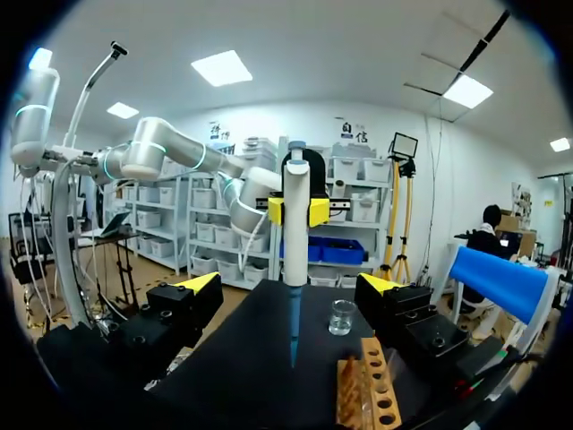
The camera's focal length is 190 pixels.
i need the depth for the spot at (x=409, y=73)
137 centimetres.
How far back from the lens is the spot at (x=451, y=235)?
201 centimetres.
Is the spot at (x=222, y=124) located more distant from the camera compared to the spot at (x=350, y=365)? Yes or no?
Yes.
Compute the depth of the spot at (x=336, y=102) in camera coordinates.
233 centimetres.
